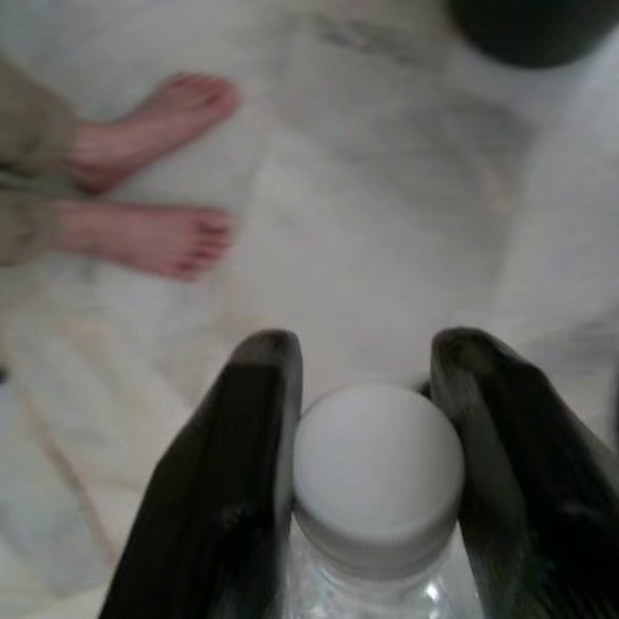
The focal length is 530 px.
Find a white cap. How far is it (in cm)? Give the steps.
Pixel: (379, 457)
Opposite edges: (378, 384), (378, 577)
Apparent size = 577 - 384 = 193 px
True size ≈ 2.9 cm
Distance = focal length × true size / apparent size = 530 × 2.9 / 193 = 8.0 cm
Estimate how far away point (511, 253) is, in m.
0.64
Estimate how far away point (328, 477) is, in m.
0.08
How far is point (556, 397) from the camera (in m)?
0.07
